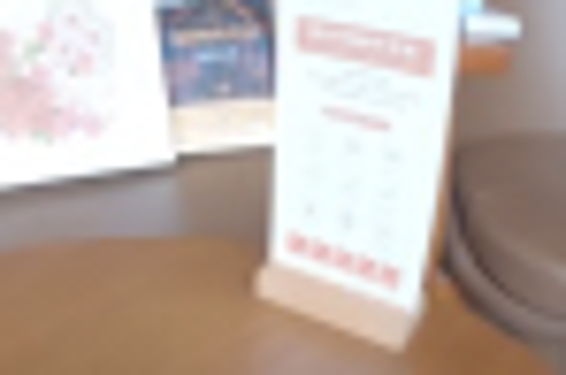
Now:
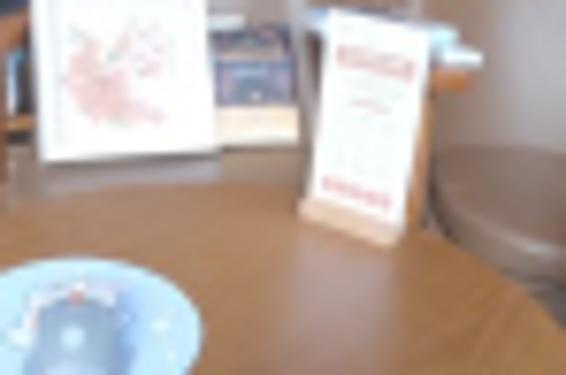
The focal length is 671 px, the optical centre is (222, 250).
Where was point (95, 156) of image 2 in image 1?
[12, 184]
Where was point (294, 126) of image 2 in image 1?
[275, 124]
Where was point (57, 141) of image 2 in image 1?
out of view
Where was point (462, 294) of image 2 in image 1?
out of view
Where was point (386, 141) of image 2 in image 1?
[388, 178]
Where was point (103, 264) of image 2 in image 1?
out of view
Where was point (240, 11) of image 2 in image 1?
out of view
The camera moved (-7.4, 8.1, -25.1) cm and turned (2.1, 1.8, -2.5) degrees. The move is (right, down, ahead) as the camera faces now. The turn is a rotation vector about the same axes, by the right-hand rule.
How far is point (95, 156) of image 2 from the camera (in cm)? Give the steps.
Match in image 1: (12, 184)
Lens distortion: too large to triangulate
Depth by eye ≈ 101.1 cm
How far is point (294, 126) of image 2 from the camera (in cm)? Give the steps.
Match in image 1: (275, 124)
Lens distortion: small
Without the rotation = (275, 124) rotated by (-2.1, -1.8, 2.5) degrees = (258, 151)
Shift in x = 258 − 294 = -36 px
Pixels from centre = 258 − 222 = 36 px
Depth = (focal length × move right − pixels from centre × move ahead) ÷ shift = (671 × (-7.4) − 36 × (-25.1)) ÷ (-36) = (-4965.4 − (-903.6)) ÷ (-36) = -4061.8 ÷ (-36) = 112.8 cm
